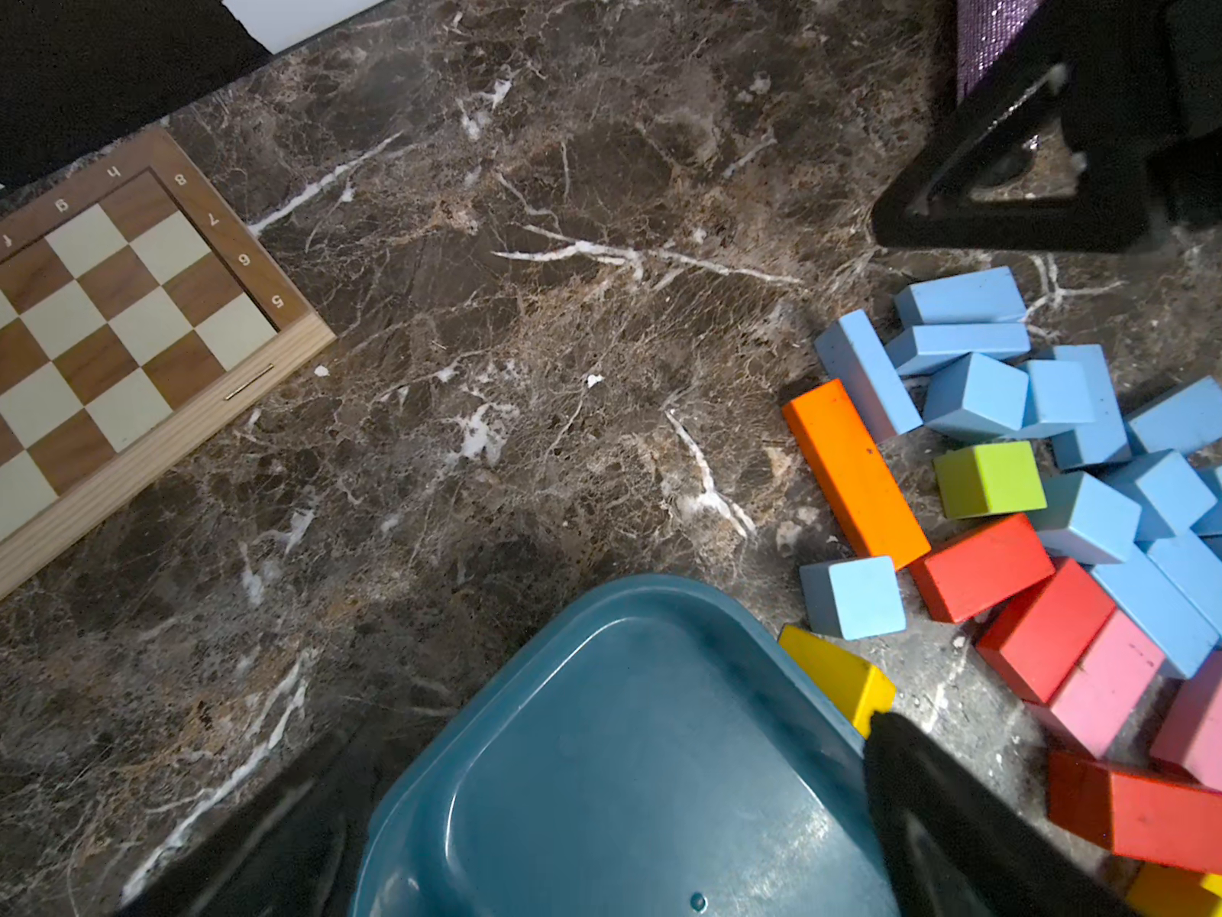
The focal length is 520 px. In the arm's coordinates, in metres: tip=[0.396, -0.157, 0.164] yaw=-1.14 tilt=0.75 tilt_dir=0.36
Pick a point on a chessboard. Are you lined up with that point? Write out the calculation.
Chessboard: at (52, 358)
Going straight down, the gripper lands at: (593, 657)
Offset right in the image ≈ -0.232 m
Offset up in the image ≈ 0.115 m
Image right, in the arm's axes = (cos(yaw), sin(yaw)) = (cos(-1.14), sin(-1.14)) = (0.418, -0.909)
Image up, in the arm's axes = (-sin(yaw), cos(yaw)) = (0.909, 0.418)
Move = offset right * image right + offset up * image up = -0.232 * (0.418, -0.909) + 0.115 * (0.909, 0.418) = (0.008, 0.259) m
Goal = tip + move = (0.396, -0.157) + (0.008, 0.259) = (0.404, 0.102) m
Distance to move = sqrt(0.008^2 + 0.259^2) = 0.259 m
Lined up (within 0.02 m)? 0.259 >= 0.02, so no
